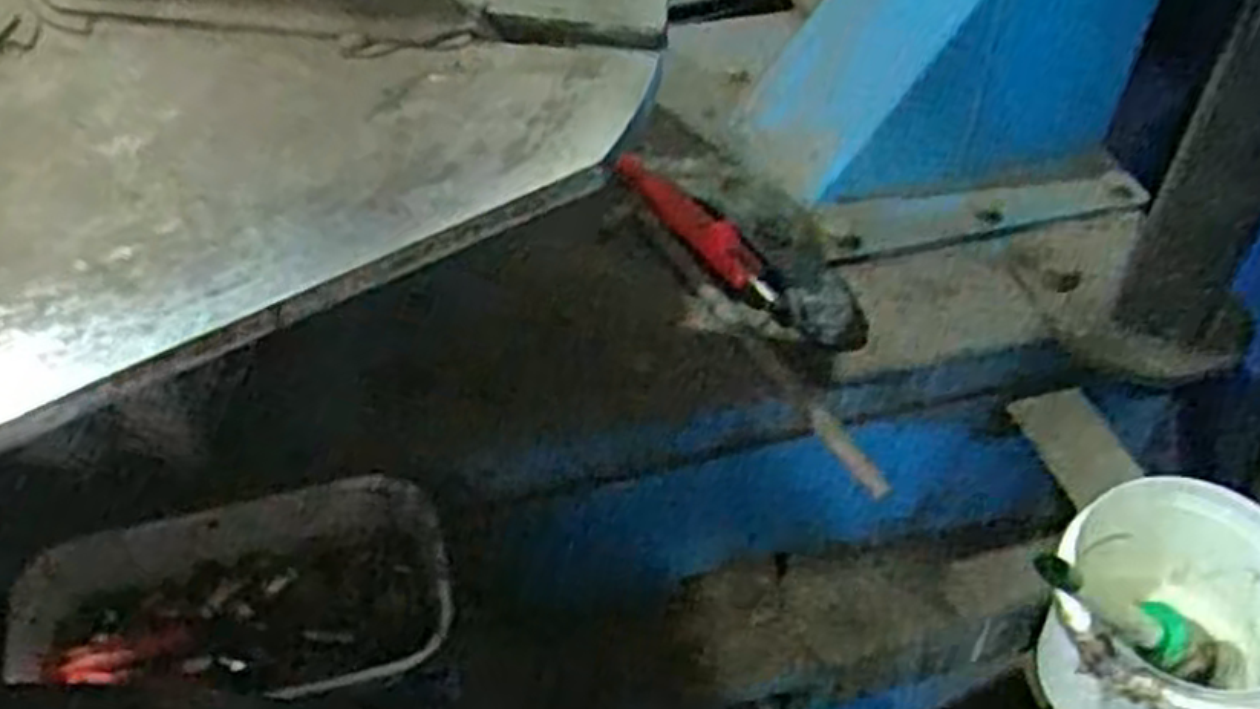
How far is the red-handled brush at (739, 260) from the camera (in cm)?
68.9
